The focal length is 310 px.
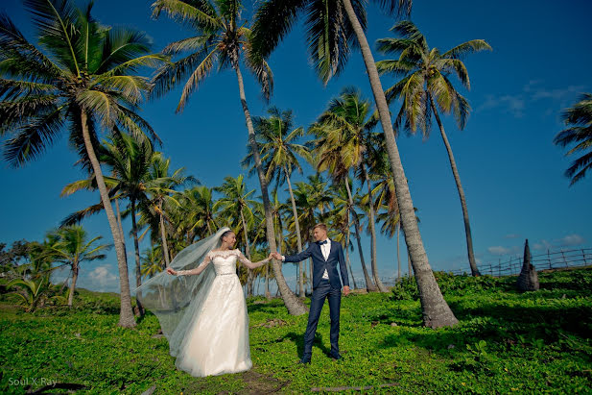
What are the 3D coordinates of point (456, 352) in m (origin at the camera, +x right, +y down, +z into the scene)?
(2.56, 2.46, 4.98)

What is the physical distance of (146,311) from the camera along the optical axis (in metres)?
19.3

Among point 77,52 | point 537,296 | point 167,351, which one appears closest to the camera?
point 167,351

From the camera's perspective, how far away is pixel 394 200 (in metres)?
26.0

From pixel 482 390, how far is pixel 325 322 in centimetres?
608

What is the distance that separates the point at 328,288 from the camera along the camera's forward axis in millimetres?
5445

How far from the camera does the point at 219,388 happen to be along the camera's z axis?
4.61 metres

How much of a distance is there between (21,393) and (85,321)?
40.3 feet

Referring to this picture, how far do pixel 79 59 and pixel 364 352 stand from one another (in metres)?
15.1

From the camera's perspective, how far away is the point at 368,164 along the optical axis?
78.3 ft

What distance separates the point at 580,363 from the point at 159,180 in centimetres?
2125

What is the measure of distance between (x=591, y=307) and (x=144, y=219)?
1111 inches

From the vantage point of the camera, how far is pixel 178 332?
641 cm

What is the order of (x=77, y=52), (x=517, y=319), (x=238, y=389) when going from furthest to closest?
1. (x=77, y=52)
2. (x=517, y=319)
3. (x=238, y=389)

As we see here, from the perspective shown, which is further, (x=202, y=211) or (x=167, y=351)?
(x=202, y=211)

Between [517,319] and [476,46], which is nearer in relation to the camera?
[517,319]

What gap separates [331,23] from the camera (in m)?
10.6

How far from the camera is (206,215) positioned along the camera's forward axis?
32.2m

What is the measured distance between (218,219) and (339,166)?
53.4ft

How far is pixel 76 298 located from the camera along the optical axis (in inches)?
1086

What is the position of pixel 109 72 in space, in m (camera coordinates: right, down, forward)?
(-7.78, -5.21, 13.05)

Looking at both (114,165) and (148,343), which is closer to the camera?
(148,343)

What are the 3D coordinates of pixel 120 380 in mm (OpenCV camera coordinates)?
(-2800, 2907, 4980)
